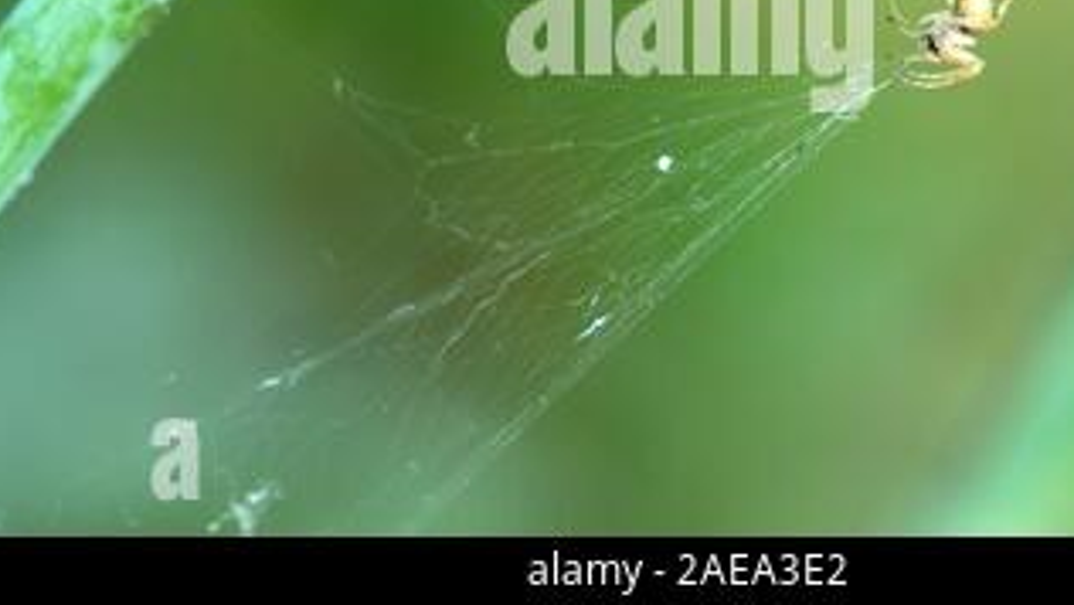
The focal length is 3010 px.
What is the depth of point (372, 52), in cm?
14.3
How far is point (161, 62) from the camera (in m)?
0.14
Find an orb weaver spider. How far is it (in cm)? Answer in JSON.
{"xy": [943, 25], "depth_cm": 12.6}
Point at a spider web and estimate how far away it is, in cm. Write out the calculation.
Pixel: (504, 290)
Edges: (212, 528), (871, 93)
Apparent size = √((871 - 212)² + (528 - 93)²) = 790 px
Physical size ≈ 3.1 cm
Depth = focal length · physical size / apparent size = 3010 · 3.1 / 790 = 11.8 cm
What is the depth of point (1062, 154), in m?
0.15
